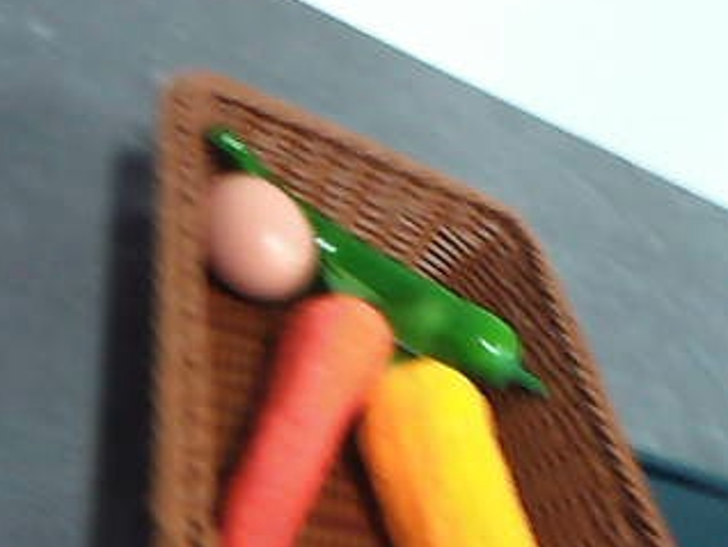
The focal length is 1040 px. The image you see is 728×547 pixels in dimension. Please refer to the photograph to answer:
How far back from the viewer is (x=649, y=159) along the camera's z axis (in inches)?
36.11

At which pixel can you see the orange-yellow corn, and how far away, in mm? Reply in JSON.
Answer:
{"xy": [463, 518], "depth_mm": 341}

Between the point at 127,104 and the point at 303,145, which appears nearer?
the point at 303,145

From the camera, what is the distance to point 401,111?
73.0 cm

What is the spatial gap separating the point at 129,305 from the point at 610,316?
0.34 m

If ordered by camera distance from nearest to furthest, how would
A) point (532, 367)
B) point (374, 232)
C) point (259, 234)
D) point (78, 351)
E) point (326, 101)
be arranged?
point (78, 351) < point (259, 234) < point (532, 367) < point (374, 232) < point (326, 101)

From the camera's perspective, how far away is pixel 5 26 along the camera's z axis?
1.761 ft

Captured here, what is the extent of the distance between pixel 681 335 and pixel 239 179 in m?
0.38

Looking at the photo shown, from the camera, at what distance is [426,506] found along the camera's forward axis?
0.35 meters

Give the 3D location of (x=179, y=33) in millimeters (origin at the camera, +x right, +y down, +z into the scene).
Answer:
(-109, -142, 636)

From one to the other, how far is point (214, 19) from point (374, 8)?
0.524 ft

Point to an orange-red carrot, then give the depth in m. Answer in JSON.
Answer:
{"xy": [303, 440], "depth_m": 0.347}

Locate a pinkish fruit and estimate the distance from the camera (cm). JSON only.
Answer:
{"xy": [259, 234], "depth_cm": 42.3}

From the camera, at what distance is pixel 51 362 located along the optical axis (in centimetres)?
37.8

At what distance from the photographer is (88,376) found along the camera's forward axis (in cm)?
38.2

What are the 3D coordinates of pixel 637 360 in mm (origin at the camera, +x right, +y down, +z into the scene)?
(169, 53, 632)

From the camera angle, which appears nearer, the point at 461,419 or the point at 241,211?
the point at 461,419

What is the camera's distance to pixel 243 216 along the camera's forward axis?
424mm

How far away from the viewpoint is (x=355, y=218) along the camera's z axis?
0.51m

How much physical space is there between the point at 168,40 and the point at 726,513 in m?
0.41
